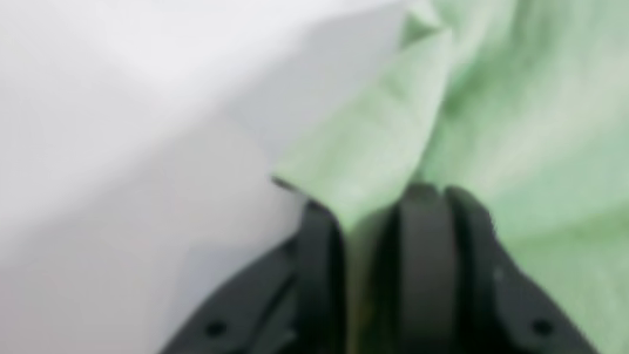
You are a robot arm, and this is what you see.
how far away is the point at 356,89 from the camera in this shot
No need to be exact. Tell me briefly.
Close to 12 cm.
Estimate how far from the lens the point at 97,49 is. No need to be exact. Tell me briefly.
The camera is 12 cm from the point at 97,49.
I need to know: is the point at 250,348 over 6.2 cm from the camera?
yes
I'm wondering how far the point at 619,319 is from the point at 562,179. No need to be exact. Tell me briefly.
Looks like 3 cm.
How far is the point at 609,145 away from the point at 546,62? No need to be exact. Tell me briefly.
They're about 2 cm apart.
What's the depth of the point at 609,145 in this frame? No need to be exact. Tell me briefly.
Somewhere near 12 cm.
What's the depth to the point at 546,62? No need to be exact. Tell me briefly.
Looks like 11 cm.
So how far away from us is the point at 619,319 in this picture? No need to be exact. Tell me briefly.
Its depth is about 12 cm.
